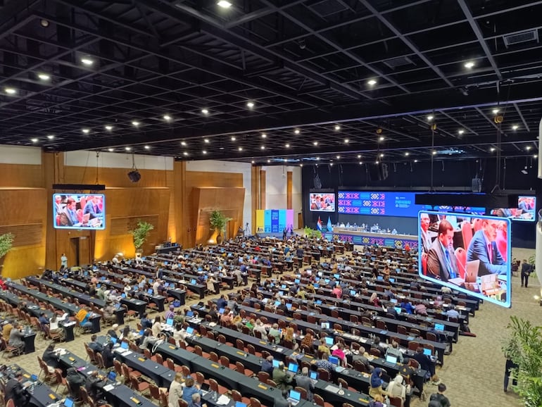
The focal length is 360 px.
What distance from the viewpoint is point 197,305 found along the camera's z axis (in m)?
14.3

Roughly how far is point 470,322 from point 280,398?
10.5 m

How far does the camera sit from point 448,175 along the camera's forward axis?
1302 inches

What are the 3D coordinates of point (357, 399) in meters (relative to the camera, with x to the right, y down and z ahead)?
(1.86, 4.22, 7.76)

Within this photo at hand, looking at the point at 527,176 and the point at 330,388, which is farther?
the point at 527,176

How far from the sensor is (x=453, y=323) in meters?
12.6

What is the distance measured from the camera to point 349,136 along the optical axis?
18469 mm

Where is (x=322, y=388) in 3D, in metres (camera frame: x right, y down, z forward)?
(1.18, 4.23, 8.25)

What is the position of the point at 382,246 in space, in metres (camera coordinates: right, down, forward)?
(9.10, 3.53, 29.38)

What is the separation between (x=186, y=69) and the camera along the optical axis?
817cm

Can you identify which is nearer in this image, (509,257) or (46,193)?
(509,257)

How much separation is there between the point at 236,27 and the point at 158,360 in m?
8.44

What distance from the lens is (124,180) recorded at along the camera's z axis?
87.0ft

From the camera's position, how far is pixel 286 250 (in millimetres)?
26328

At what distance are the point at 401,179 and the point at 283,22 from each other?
3194 cm

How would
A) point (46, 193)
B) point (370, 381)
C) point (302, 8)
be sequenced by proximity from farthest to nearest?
1. point (46, 193)
2. point (370, 381)
3. point (302, 8)

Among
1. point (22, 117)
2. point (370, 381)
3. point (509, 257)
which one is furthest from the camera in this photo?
point (22, 117)

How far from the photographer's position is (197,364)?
9438 mm

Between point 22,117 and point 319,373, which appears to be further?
point 22,117

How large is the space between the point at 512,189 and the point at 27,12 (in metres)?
34.1

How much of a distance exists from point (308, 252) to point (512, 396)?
18.2 m

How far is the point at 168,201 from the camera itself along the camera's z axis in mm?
28500

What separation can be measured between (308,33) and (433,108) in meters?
5.24
